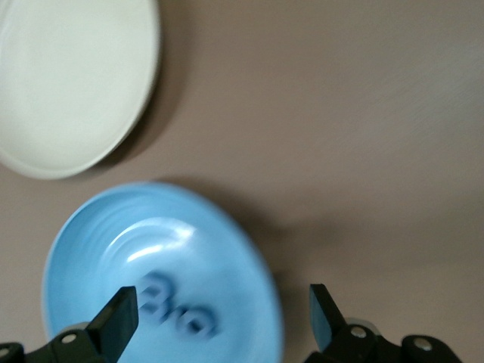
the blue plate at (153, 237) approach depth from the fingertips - 71 mm
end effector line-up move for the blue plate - left 60 mm, up 8 mm
